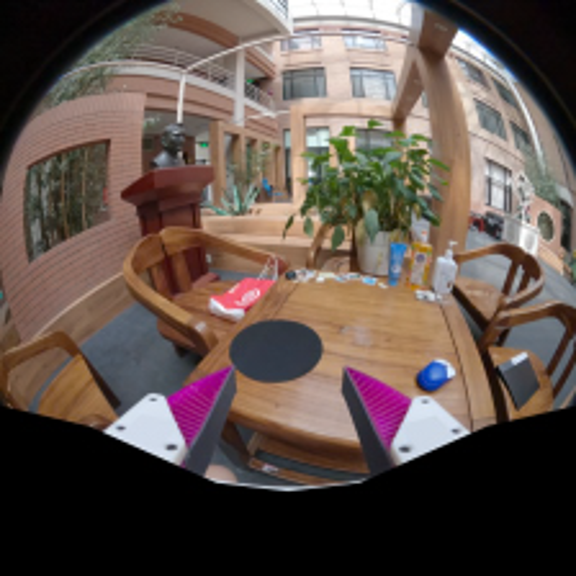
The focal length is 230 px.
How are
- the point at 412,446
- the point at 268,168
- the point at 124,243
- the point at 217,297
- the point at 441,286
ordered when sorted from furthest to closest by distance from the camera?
the point at 268,168
the point at 124,243
the point at 217,297
the point at 441,286
the point at 412,446

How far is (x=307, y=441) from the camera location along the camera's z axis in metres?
0.32

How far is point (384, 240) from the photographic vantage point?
3.622 feet

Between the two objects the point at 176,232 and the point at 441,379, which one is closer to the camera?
the point at 441,379

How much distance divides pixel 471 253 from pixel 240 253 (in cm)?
151.5

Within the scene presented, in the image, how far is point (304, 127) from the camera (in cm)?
390.1

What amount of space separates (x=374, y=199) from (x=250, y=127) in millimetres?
6432

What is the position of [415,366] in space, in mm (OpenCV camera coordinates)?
(287, 179, 427)

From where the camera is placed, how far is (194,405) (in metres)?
0.10

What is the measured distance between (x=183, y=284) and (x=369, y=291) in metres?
0.93

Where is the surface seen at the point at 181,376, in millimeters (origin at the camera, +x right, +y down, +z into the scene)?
(-591, 494, 1073)

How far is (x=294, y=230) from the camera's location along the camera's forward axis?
2270 mm

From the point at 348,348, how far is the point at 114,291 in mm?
1975

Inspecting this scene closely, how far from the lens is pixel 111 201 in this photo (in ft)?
4.48

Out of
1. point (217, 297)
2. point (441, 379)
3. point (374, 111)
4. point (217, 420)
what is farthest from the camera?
point (374, 111)

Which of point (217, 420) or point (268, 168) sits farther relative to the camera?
point (268, 168)

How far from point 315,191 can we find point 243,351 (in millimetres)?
1071

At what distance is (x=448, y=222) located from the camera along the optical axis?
4.687 feet

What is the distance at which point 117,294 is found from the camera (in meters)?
1.57

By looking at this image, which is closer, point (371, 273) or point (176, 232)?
point (176, 232)

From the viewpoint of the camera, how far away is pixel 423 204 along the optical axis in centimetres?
85.6

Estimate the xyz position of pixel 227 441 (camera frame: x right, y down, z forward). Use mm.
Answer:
(-159, 402, 471)

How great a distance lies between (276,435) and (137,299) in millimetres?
696
